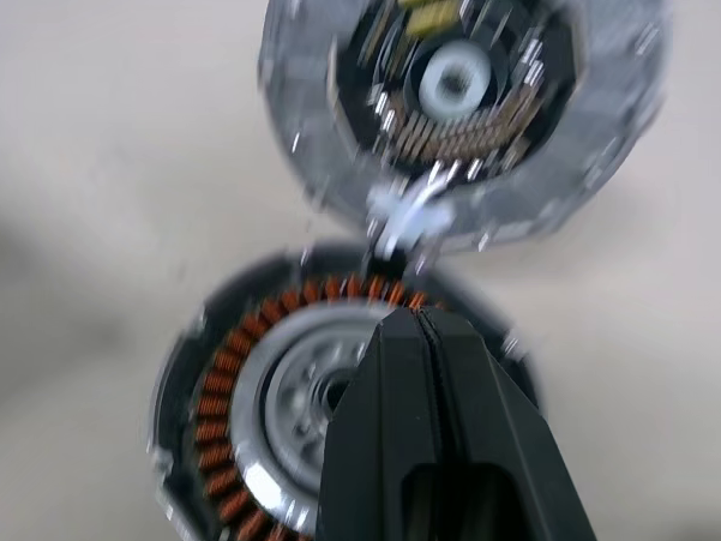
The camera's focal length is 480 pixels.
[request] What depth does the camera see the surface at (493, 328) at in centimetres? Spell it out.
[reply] Thirteen centimetres.
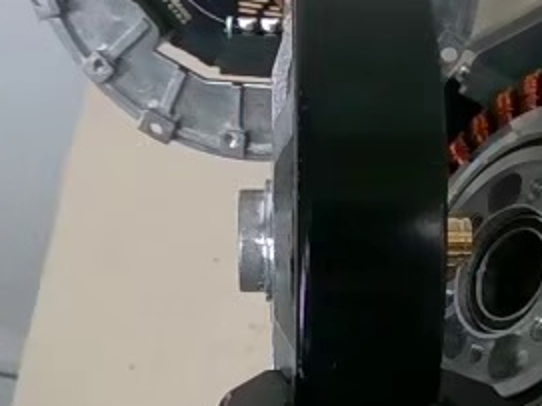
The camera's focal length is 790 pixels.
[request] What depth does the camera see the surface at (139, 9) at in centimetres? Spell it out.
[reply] Seventeen centimetres.
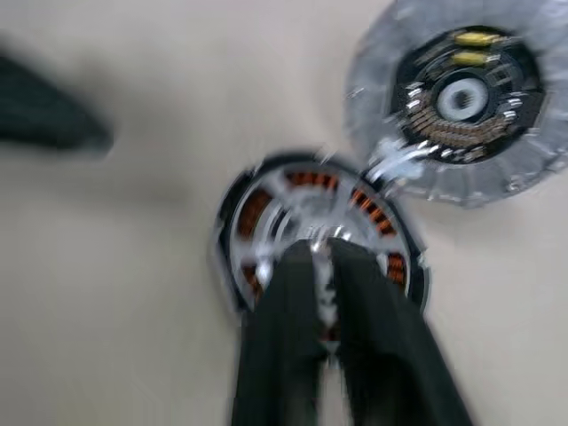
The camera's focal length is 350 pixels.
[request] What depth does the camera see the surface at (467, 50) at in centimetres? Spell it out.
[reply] Fourteen centimetres.
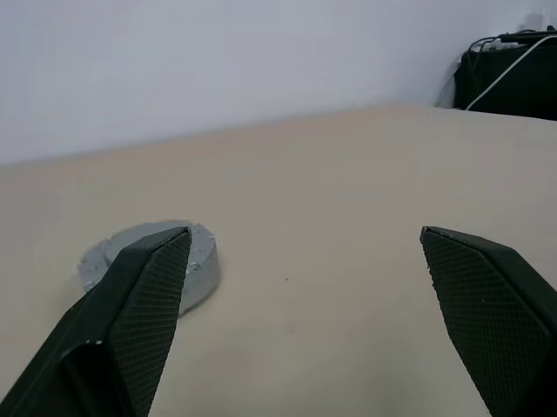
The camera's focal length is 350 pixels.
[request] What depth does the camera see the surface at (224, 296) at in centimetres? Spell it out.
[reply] Twenty-three centimetres.
